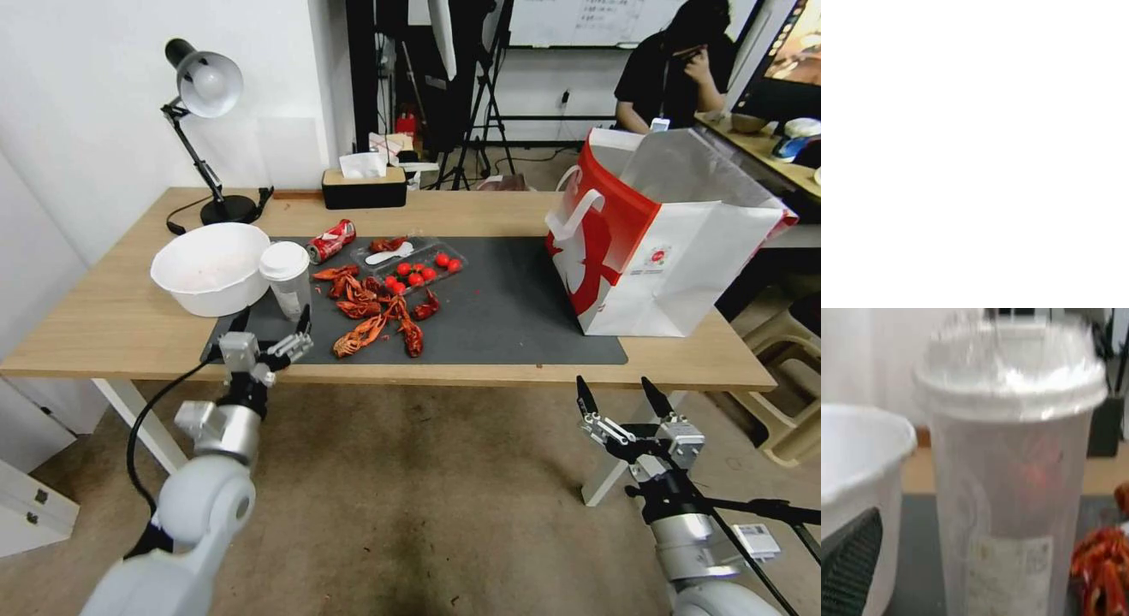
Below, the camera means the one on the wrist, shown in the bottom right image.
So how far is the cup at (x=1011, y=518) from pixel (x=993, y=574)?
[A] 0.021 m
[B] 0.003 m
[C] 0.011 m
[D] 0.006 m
A
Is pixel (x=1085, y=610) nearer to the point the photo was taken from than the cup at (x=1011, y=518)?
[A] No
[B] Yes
A
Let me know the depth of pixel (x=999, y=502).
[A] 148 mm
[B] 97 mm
A
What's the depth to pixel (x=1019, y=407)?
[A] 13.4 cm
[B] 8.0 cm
A
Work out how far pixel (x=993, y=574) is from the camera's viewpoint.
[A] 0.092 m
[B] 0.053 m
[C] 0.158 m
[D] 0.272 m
C
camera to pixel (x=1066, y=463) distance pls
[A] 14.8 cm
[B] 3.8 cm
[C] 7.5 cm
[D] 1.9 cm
A
